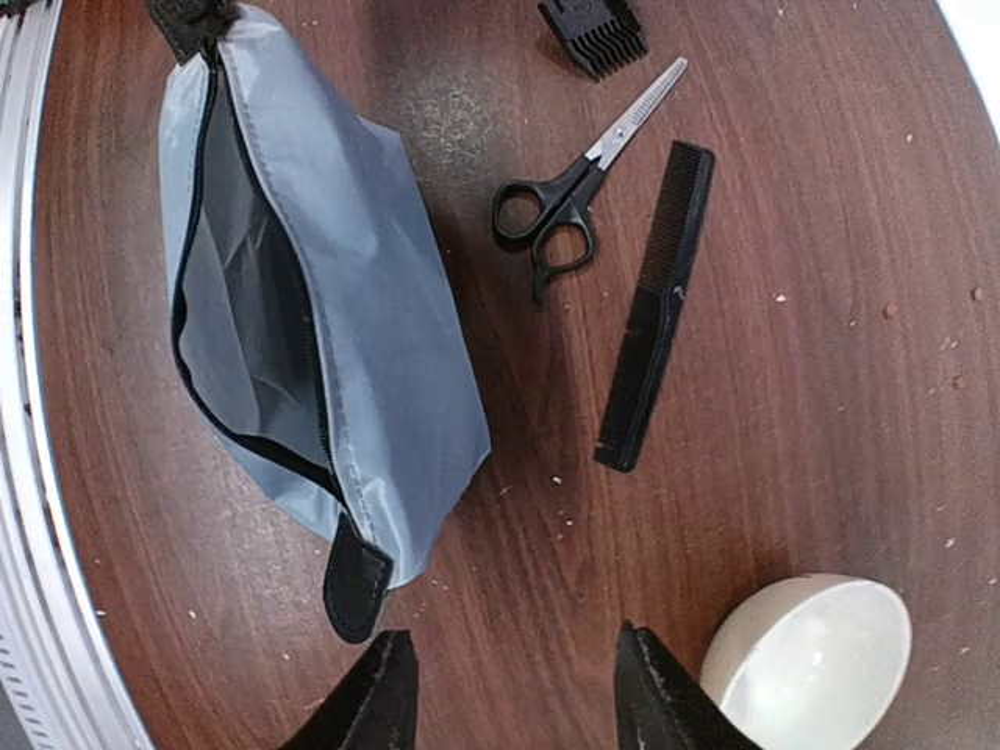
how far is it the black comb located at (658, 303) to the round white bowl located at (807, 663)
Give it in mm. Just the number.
222

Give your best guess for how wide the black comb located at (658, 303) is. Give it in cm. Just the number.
2.3

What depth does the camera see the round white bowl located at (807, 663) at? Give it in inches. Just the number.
9.4

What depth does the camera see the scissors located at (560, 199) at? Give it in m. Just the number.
0.240

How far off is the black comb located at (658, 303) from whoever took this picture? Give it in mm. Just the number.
246

